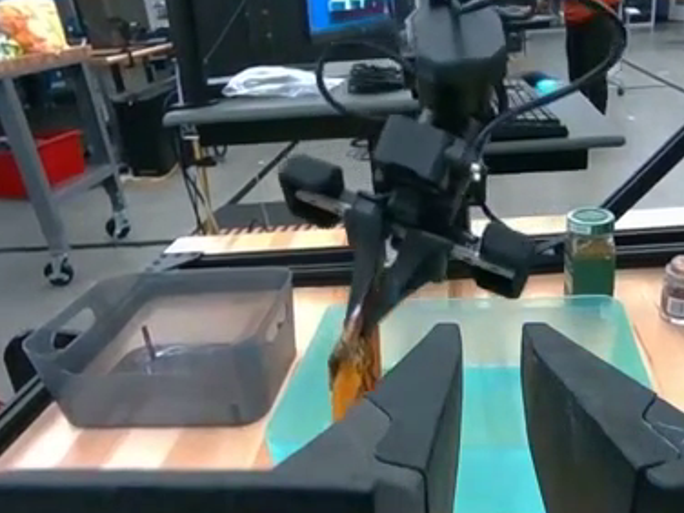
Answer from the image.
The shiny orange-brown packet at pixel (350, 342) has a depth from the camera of 38.5 centimetres.
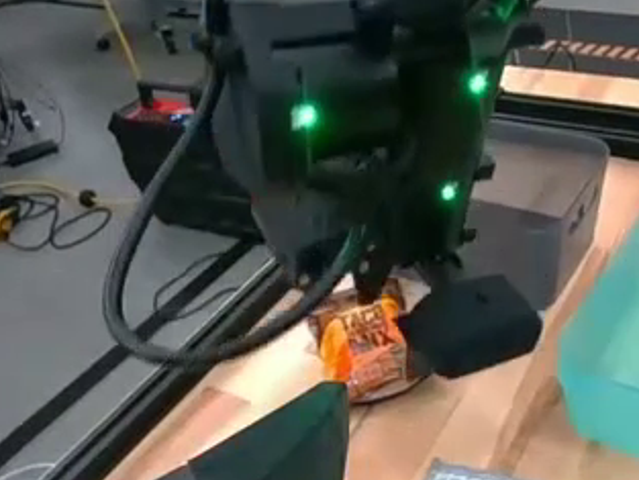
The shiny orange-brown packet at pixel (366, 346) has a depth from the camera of 46.8 centimetres.
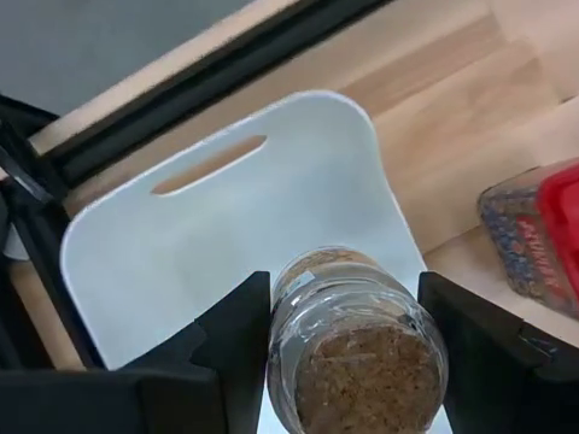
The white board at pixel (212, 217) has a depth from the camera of 23.5 centimetres.
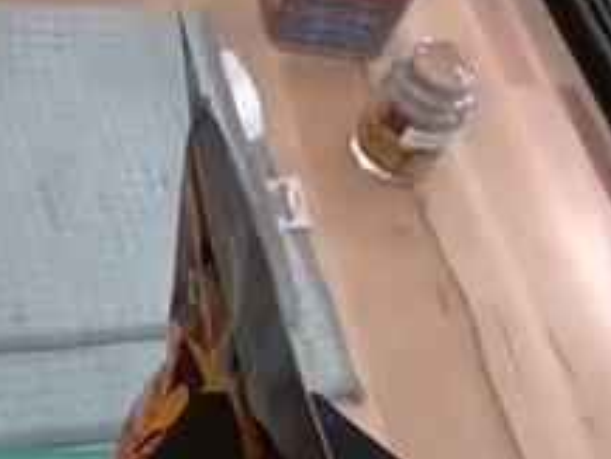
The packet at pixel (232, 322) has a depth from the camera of 10.7 centimetres.
